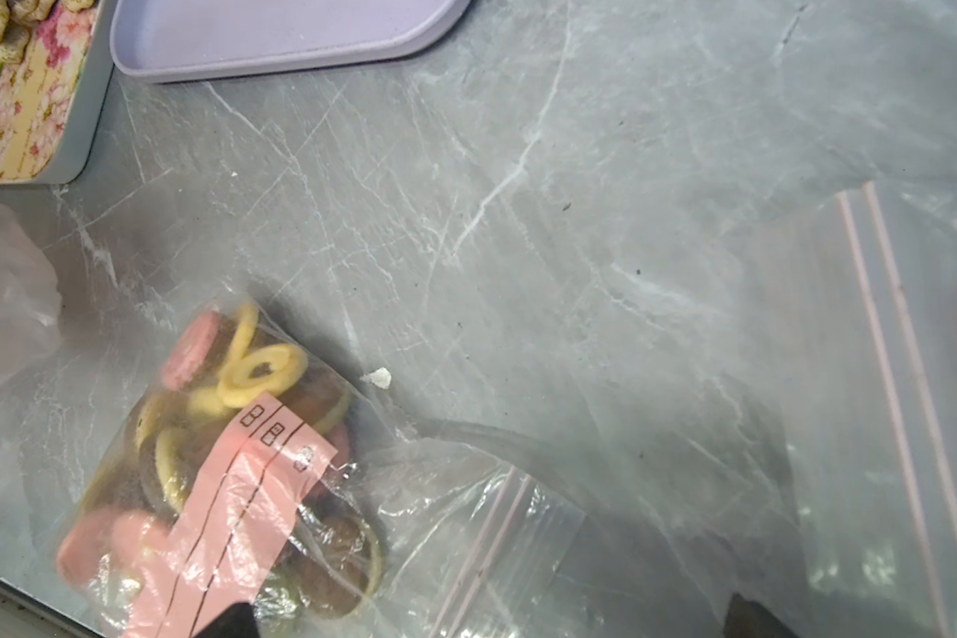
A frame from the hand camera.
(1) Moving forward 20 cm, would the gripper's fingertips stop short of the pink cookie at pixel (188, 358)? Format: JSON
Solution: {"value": false}
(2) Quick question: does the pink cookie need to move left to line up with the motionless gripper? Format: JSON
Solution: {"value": false}
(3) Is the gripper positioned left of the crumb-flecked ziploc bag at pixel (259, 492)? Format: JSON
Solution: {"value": false}
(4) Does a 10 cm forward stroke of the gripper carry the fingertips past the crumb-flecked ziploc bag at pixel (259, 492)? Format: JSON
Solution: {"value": true}
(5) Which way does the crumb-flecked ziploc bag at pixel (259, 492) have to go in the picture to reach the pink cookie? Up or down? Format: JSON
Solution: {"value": "up"}
